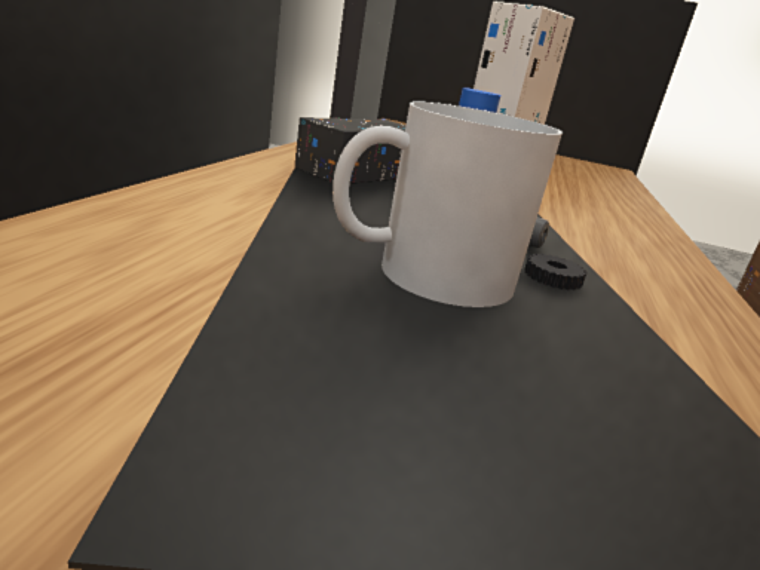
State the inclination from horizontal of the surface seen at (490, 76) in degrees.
90 deg
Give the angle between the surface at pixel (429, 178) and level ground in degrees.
90 deg
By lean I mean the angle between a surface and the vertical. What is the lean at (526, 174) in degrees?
0 deg
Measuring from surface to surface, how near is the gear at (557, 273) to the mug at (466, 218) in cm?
2 cm
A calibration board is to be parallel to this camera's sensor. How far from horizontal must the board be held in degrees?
66 deg
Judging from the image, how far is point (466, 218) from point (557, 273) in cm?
11 cm
